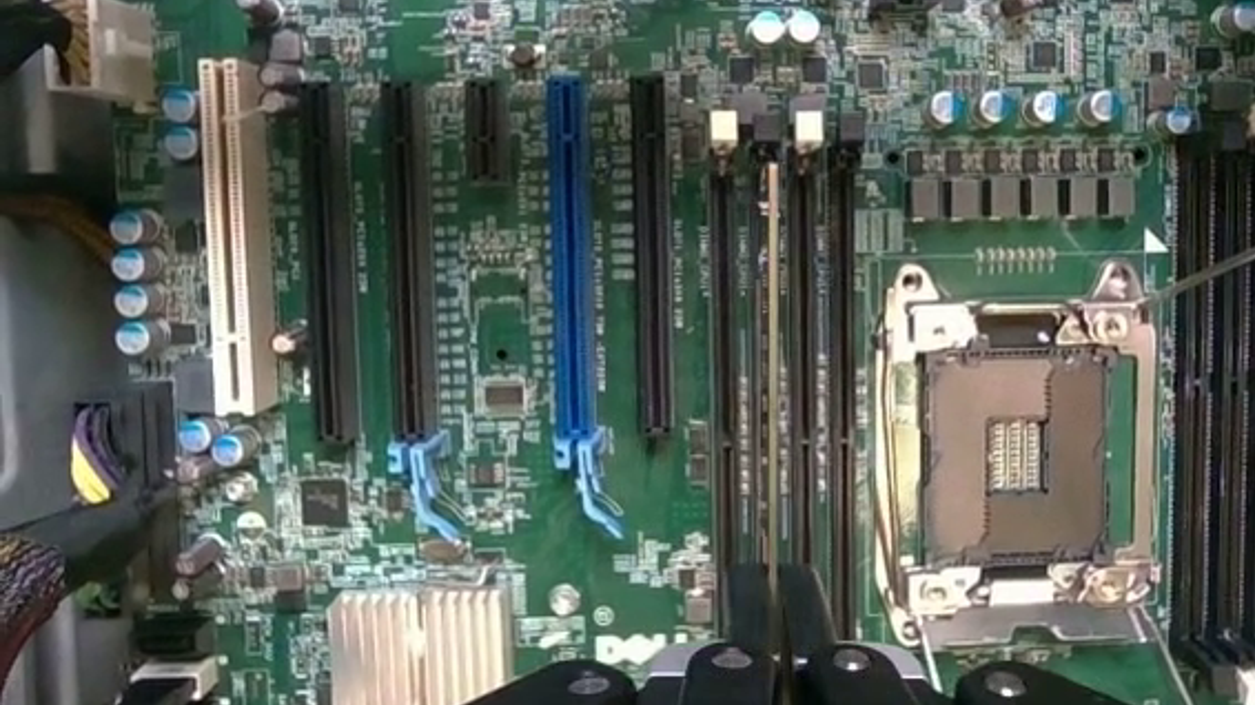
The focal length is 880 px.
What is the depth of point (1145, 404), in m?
0.235
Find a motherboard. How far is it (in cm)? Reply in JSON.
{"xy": [579, 264], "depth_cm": 22.0}
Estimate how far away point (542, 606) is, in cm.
23.3
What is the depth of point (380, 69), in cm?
22.3
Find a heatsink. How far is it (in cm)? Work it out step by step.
Pixel: (415, 652)
Edges: (331, 669), (510, 661)
Size in the image = √((510 - 331)² + (669 - 661)²) = 179 px
Real size ≈ 4.6 cm
Depth = focal length · real size / size in the image = 880 · 4.6 / 179 = 22.6 cm
